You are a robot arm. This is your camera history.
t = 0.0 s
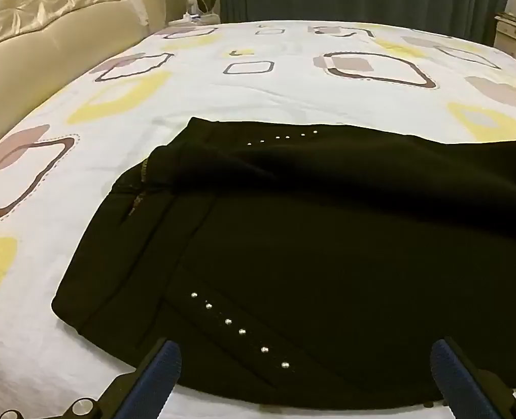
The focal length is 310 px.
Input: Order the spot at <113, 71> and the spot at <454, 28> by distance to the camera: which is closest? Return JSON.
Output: {"estimate": "spot at <113, 71>"}
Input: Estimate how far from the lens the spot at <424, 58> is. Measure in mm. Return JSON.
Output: {"estimate_mm": 756}
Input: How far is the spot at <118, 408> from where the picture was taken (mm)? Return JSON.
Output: {"estimate_mm": 63}
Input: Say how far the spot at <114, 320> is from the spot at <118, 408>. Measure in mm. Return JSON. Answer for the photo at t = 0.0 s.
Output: {"estimate_mm": 153}
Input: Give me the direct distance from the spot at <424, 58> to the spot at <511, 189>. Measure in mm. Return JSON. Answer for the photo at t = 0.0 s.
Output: {"estimate_mm": 724}
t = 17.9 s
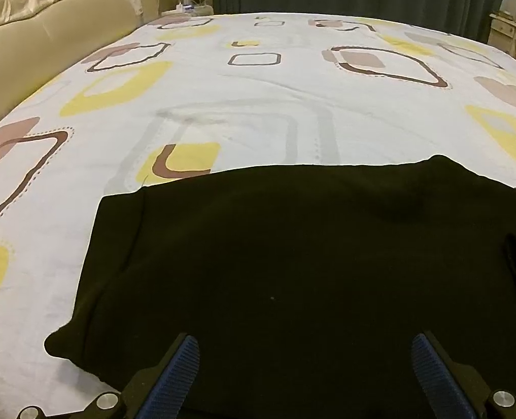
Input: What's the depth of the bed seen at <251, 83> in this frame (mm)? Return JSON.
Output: {"estimate_mm": 495}
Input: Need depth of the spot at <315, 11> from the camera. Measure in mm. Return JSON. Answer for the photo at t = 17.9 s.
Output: {"estimate_mm": 2420}
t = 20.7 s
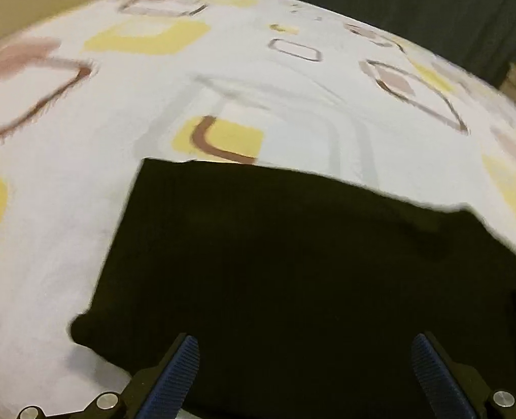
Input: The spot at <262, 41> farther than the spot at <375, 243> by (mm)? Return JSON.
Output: {"estimate_mm": 373}
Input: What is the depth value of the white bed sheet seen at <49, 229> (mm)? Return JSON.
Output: {"estimate_mm": 197}
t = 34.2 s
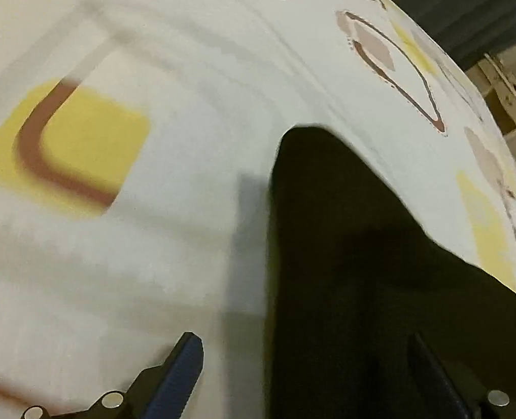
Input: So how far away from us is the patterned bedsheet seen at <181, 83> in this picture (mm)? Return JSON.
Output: {"estimate_mm": 192}
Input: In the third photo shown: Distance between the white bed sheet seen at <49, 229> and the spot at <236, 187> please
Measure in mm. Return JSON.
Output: {"estimate_mm": 150}
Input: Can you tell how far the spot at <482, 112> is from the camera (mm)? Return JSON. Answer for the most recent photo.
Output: {"estimate_mm": 967}
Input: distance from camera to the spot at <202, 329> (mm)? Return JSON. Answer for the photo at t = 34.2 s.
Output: {"estimate_mm": 127}
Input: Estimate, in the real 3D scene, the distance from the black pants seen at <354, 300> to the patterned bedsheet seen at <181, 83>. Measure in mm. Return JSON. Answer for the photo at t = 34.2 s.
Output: {"estimate_mm": 172}
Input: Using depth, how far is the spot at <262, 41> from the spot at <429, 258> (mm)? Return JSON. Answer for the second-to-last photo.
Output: {"estimate_mm": 563}
